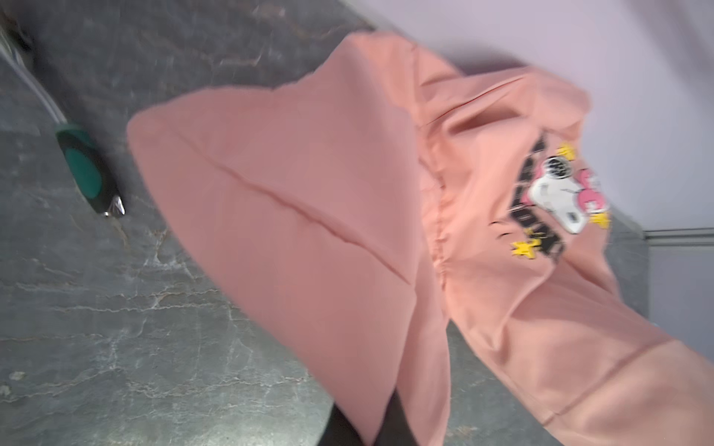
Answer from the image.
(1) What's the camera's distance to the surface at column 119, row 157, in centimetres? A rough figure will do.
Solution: Roughly 20 cm
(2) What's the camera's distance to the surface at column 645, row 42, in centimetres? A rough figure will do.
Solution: Roughly 29 cm
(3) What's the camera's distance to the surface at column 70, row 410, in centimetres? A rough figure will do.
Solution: Roughly 17 cm
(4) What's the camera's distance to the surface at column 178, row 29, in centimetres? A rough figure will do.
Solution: Roughly 22 cm
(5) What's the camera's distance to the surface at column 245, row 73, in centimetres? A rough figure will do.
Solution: Roughly 24 cm
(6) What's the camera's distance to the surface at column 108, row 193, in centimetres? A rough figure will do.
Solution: Roughly 18 cm
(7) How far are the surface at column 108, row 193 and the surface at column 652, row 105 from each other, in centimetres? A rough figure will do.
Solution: Roughly 62 cm
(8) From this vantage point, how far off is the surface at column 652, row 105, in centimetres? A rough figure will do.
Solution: Roughly 35 cm
